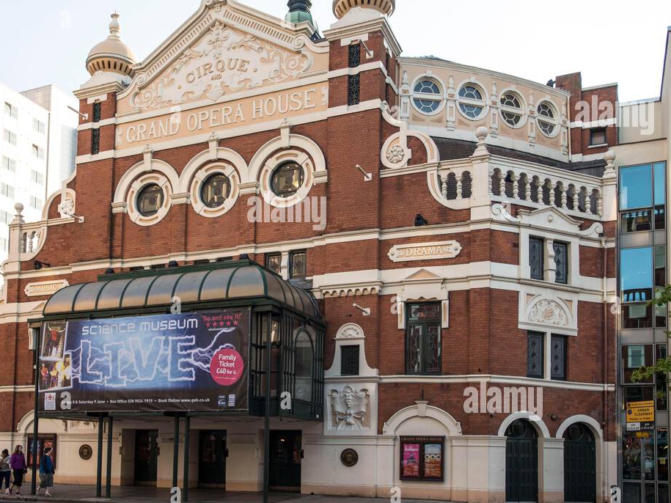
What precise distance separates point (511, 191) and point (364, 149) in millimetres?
5390

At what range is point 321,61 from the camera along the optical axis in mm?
34185

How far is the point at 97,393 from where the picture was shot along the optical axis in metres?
30.0

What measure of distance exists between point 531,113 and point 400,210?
35.4 feet

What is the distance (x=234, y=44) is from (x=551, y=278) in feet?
50.5

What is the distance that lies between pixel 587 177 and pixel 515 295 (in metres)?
5.45

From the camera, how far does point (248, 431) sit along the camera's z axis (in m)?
32.5

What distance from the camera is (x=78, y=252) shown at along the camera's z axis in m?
37.7

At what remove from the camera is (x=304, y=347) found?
30.9 m

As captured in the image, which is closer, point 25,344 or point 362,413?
point 362,413

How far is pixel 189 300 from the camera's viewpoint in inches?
1173

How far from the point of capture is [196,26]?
36.6 metres

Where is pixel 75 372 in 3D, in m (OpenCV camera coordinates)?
(-8.95, 4.15, 30.64)

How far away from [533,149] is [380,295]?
11.7m

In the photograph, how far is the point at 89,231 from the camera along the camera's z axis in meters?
37.6

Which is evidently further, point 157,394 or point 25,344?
point 25,344

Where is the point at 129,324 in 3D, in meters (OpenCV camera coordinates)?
(-6.85, 2.43, 29.74)

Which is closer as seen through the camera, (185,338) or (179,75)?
(185,338)

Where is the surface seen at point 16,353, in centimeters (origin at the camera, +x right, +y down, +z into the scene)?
(-1366, 435, 3804)

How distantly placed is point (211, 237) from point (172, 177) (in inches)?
125

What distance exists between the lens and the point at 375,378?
30.9 m
